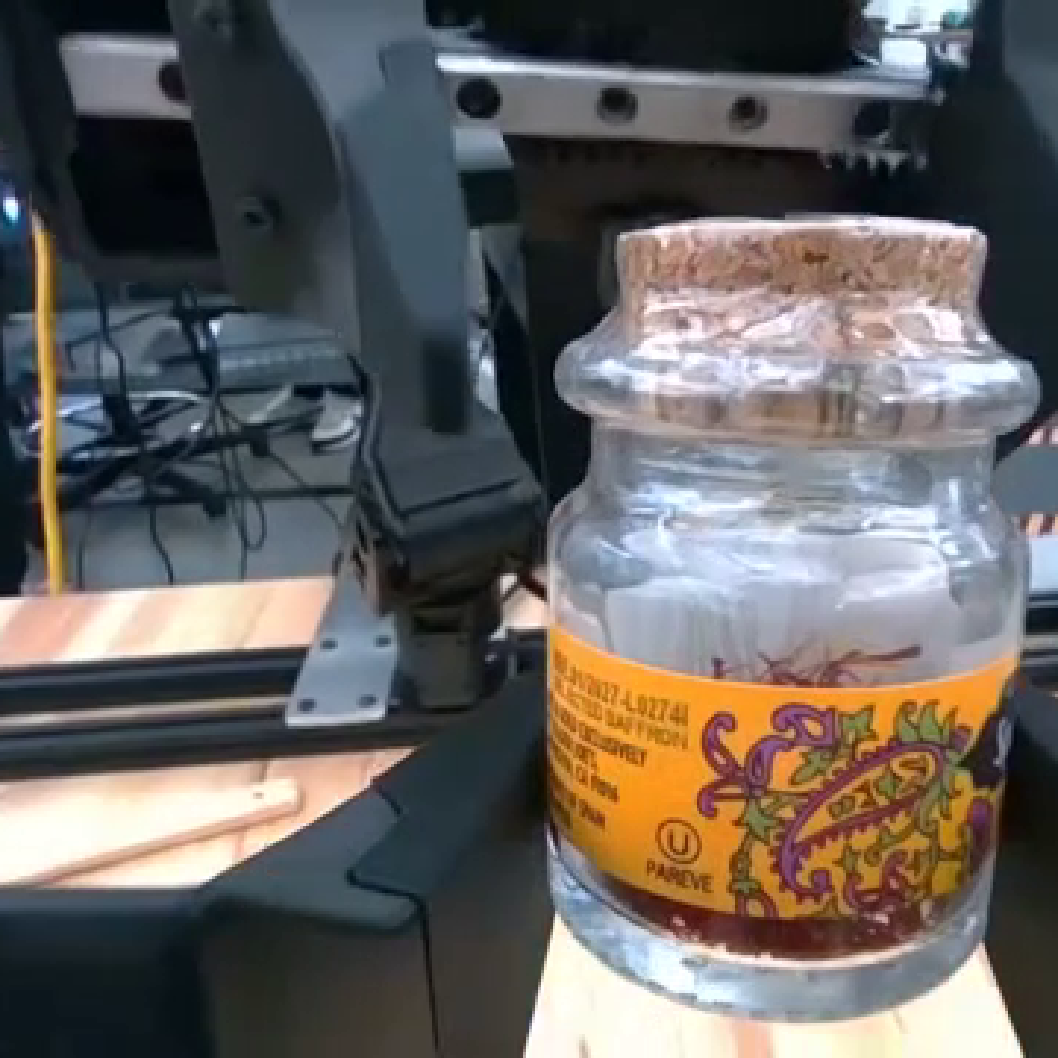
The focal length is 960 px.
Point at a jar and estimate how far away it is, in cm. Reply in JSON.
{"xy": [789, 548], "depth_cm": 6.5}
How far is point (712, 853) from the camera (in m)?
0.07
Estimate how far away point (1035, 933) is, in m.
0.08
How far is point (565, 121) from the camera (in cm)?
14.0
